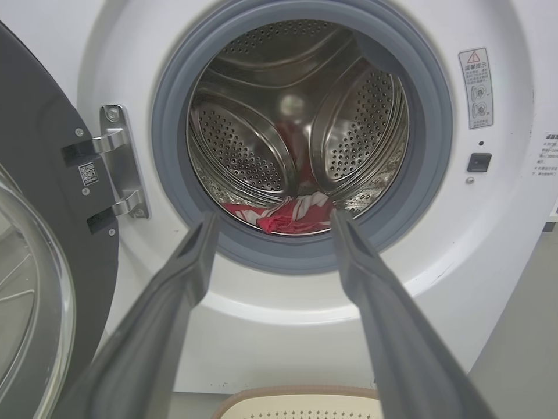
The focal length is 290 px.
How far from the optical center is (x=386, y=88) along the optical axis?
661 mm

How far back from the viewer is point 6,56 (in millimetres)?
200

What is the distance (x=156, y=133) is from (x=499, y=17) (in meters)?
0.362

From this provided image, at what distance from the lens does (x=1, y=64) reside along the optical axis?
199 millimetres

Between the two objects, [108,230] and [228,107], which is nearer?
[108,230]

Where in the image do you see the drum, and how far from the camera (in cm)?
(258, 157), 74.3 cm

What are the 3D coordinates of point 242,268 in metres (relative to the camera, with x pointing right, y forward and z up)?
(-0.053, 0.416, -0.085)

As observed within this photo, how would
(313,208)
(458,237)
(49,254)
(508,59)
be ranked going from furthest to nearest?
1. (313,208)
2. (458,237)
3. (508,59)
4. (49,254)

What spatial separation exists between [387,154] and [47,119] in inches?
26.15

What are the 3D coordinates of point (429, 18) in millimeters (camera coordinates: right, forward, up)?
(142, 257, 180)

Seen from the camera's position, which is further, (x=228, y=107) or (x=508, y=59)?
(x=228, y=107)

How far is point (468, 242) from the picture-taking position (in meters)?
0.364

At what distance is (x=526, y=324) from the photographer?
2.295 ft

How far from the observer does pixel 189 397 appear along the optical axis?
1.828 feet

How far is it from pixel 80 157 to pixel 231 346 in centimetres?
35.4

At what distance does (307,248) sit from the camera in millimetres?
430

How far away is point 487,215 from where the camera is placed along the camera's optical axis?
0.347 metres

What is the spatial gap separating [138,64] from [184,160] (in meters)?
0.117
